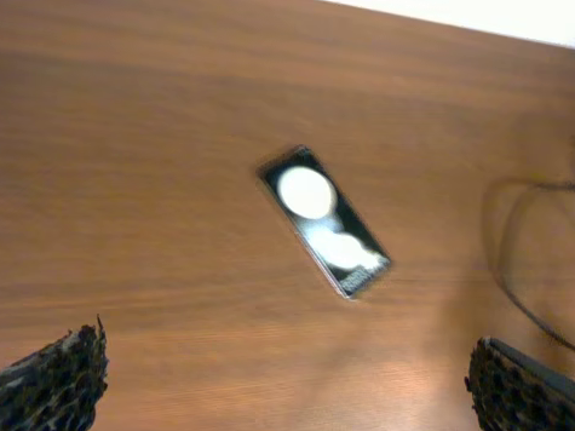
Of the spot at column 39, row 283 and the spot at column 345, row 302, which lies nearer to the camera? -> The spot at column 39, row 283
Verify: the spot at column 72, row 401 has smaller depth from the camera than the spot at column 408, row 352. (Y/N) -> Y
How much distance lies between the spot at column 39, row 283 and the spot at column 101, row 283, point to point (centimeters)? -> About 4.8 centimeters
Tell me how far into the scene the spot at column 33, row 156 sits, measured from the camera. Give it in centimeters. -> About 36.6 centimeters
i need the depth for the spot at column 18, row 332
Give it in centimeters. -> About 31.7 centimeters
